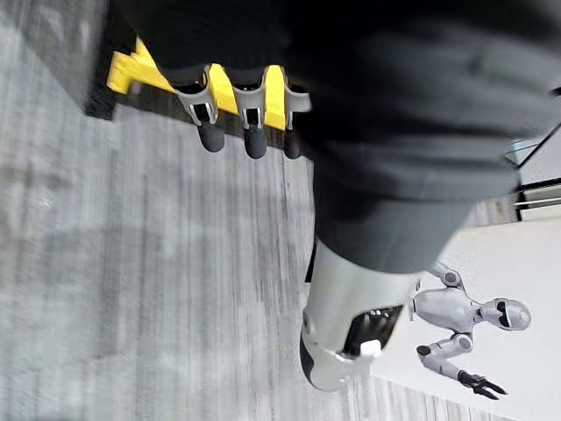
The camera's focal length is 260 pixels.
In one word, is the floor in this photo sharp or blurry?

Blurry

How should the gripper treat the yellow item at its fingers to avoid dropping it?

Keep a firm, steady grip

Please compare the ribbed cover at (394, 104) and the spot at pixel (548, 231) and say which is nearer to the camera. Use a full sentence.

Of the ribbed cover at (394, 104) and the spot at pixel (548, 231), the one in front from the camera's view is the ribbed cover at (394, 104).

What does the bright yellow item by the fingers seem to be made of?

Hard plastic

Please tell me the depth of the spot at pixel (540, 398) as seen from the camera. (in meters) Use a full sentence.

The spot at pixel (540, 398) is at a depth of 0.529 metres.

